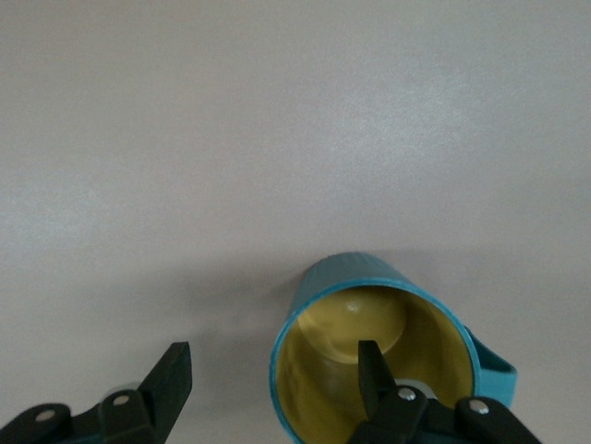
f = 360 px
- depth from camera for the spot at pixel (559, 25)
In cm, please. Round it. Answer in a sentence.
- The spot at pixel (559, 25) lies at roughly 21 cm from the camera.
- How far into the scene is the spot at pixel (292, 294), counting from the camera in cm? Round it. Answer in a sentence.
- The spot at pixel (292, 294) is at a depth of 23 cm.
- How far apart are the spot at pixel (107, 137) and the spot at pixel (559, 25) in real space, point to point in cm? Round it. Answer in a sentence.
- The direct distance between the spot at pixel (107, 137) and the spot at pixel (559, 25) works out to 29 cm.
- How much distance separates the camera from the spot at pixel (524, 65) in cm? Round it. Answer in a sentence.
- In camera coordinates, the spot at pixel (524, 65) has a depth of 21 cm.
